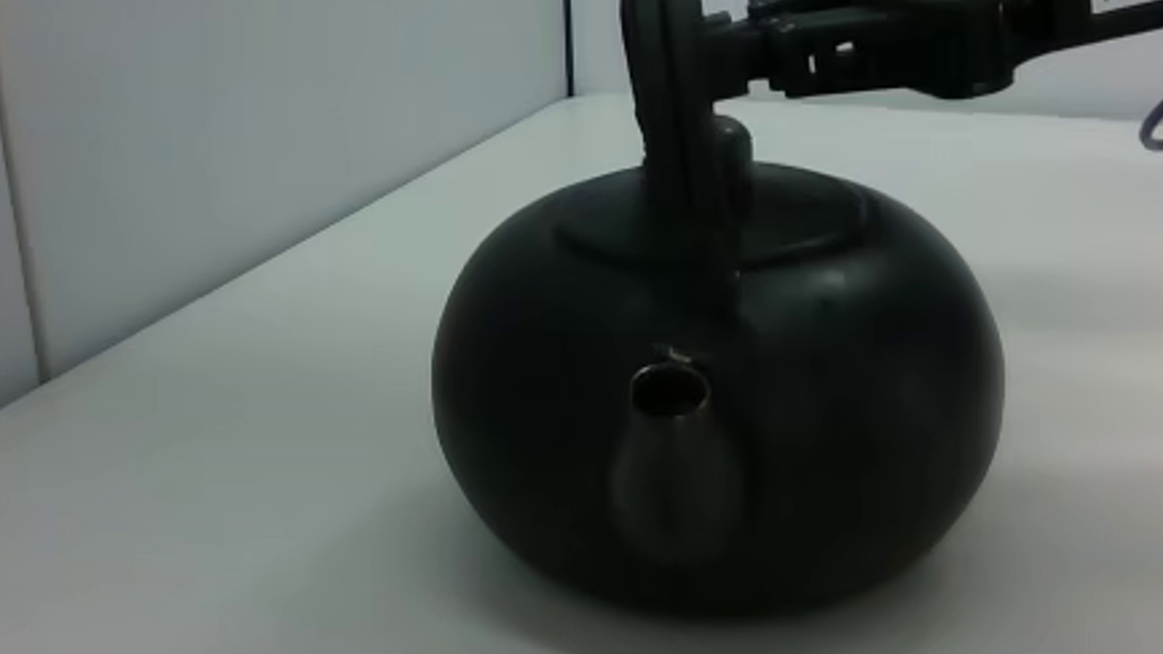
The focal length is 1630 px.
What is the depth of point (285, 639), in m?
0.387
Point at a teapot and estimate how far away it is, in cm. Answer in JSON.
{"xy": [722, 368], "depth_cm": 33.9}
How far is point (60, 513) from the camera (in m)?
0.459
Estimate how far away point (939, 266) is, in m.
0.359
